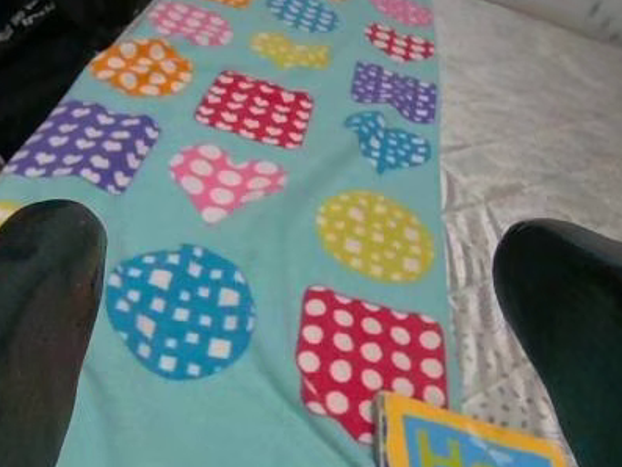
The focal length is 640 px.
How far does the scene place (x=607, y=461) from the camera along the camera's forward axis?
0.260 feet

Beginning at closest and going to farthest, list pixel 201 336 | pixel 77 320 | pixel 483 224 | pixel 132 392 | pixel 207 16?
pixel 77 320 < pixel 132 392 < pixel 201 336 < pixel 483 224 < pixel 207 16

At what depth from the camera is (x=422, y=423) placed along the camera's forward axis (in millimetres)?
521

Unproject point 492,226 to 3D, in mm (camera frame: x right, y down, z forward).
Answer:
(216, -10, 781)

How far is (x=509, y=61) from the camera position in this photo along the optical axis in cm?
119.0

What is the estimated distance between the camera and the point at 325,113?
0.835m

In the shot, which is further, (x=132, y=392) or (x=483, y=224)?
(x=483, y=224)

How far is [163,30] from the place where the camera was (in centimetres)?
85.0

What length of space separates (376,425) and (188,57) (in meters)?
0.539

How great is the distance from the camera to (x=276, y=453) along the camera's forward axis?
0.466 m

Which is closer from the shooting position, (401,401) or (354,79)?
(401,401)

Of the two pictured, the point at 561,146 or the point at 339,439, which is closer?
the point at 339,439

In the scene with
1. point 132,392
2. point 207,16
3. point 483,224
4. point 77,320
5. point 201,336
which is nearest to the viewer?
point 77,320

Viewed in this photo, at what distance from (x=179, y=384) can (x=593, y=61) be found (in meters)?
1.195

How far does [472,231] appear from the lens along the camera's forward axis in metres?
0.759

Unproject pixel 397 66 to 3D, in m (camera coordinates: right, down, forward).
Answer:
(0.137, -0.266, 1.015)

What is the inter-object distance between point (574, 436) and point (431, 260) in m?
0.609

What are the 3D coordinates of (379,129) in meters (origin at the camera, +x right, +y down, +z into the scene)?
(0.091, -0.139, 0.849)

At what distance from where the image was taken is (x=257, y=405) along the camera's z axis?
488 mm

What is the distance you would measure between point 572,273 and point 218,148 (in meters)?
0.644

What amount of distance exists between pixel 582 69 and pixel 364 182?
2.486ft

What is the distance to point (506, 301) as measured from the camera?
0.106 m

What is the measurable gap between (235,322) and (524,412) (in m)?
0.267
